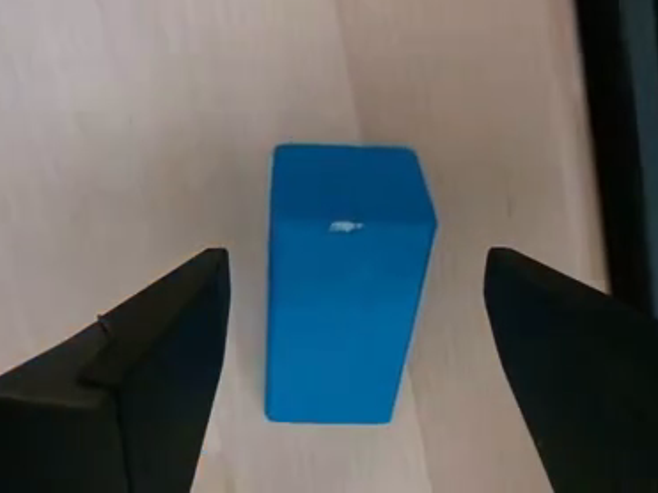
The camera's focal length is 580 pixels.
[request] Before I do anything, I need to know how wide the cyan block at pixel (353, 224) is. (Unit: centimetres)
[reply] 3.1 cm
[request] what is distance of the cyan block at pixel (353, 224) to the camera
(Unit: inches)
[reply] 4.4 in
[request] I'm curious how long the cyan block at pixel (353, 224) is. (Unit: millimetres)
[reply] 66 mm
